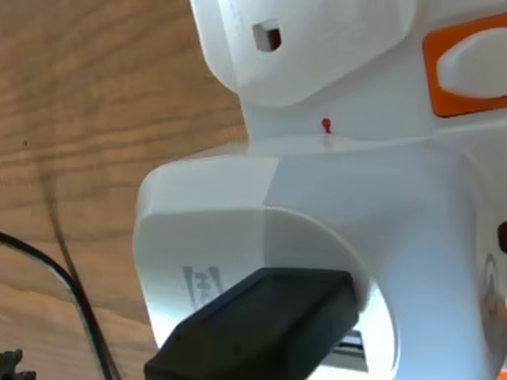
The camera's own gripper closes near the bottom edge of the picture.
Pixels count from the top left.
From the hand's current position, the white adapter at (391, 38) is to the right.
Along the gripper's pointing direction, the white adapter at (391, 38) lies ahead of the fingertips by 2.3 cm.
